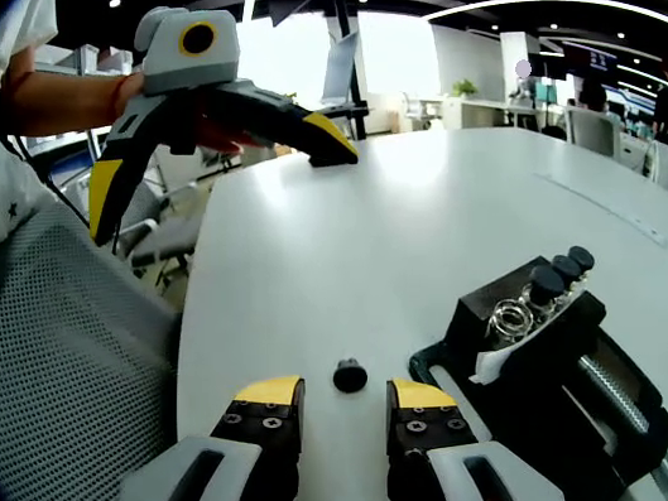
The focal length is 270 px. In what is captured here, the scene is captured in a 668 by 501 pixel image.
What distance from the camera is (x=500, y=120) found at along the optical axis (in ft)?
10.799

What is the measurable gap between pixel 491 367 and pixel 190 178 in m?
4.458

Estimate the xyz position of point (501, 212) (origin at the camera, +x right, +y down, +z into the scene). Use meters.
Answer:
(0.206, -0.047, 0.282)

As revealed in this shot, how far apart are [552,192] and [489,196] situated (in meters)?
0.135

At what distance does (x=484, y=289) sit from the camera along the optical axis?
5.10 inches

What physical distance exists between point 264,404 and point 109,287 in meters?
0.176

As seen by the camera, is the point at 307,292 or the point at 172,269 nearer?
the point at 307,292

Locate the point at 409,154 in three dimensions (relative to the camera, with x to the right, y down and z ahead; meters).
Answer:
(0.163, -0.208, 0.538)

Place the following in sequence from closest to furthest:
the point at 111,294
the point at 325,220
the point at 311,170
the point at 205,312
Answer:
the point at 111,294, the point at 205,312, the point at 325,220, the point at 311,170

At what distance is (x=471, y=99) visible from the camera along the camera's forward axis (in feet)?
11.337

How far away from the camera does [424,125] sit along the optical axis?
13.158 ft

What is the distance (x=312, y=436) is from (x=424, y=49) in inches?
225.28

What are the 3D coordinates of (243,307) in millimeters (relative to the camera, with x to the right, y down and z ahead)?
(-75, 47, 209)

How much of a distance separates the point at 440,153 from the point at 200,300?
539mm

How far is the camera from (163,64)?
0.414ft

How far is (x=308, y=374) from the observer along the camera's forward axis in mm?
151

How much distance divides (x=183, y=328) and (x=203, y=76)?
0.669 ft

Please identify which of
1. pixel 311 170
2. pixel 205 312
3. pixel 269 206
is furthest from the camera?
pixel 311 170

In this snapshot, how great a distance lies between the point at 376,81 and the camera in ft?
13.355

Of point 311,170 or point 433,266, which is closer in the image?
point 433,266

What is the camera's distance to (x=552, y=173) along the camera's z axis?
0.389m

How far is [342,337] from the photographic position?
172 mm

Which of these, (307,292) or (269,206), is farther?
(269,206)
